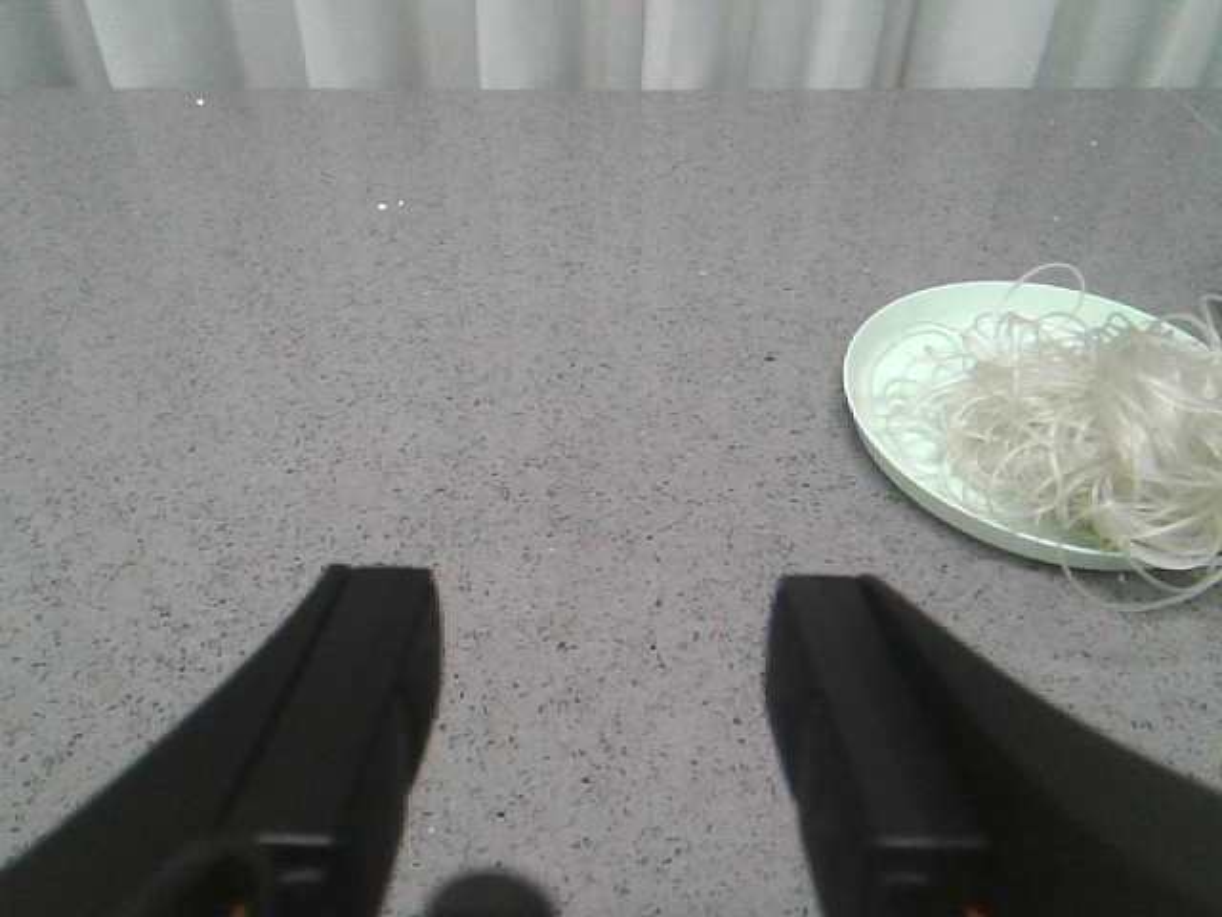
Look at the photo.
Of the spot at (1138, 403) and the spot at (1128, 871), the spot at (1138, 403) is lower.
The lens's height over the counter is twenty-nine centimetres.
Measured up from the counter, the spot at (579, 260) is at zero centimetres.
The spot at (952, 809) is twenty-one centimetres above the counter.
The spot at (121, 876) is twenty-two centimetres above the counter.
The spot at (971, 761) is twenty-two centimetres above the counter.
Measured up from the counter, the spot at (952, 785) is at twenty-one centimetres.
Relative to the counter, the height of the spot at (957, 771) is twenty-one centimetres.
